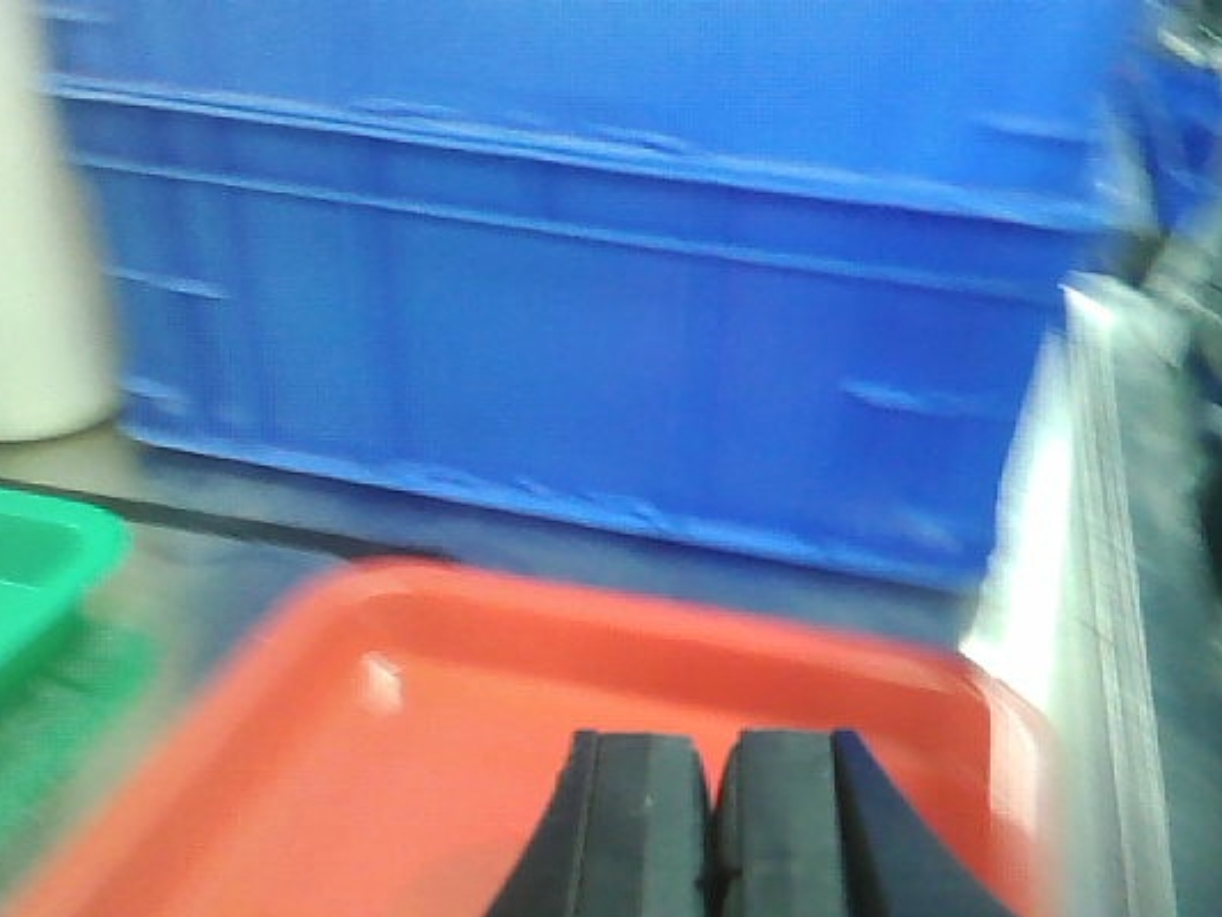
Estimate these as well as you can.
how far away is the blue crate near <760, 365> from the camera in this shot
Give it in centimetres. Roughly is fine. 45
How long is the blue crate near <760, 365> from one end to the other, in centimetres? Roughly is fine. 39
